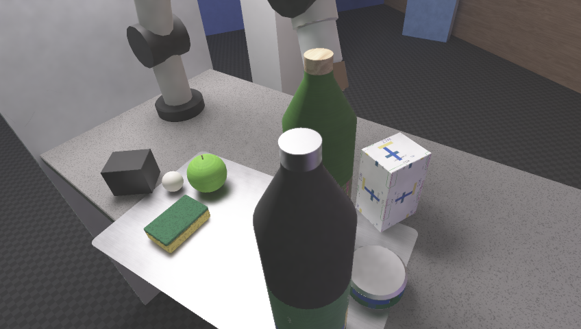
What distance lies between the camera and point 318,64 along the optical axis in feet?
1.065

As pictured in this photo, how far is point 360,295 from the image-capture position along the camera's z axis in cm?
43.2

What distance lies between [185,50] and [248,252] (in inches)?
20.56

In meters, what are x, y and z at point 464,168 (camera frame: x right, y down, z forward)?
(0.343, 0.007, 0.642)

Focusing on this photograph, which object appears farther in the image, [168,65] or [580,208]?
[168,65]

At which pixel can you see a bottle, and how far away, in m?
(305, 238), 0.239 m

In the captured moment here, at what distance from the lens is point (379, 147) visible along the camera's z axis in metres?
0.494

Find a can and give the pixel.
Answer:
(377,277)

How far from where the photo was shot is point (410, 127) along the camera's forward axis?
1.984 meters

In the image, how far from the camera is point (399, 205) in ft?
1.693

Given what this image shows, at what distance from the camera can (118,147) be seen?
77.2 cm

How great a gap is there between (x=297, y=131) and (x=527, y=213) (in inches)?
20.36

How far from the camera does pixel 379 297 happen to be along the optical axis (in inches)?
16.61

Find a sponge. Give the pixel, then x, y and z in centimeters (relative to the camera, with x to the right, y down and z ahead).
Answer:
(177, 223), at (-18.9, 9.8, 54.8)

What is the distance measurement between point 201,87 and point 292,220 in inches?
32.78

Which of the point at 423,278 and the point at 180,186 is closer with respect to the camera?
the point at 423,278

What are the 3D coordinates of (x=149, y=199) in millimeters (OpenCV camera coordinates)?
(-273, 68, 631)

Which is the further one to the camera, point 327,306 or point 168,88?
point 168,88

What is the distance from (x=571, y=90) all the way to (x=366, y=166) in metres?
2.491

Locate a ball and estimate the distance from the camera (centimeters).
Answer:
[172,181], 61.8 centimeters

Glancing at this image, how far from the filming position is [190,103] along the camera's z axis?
0.839 m
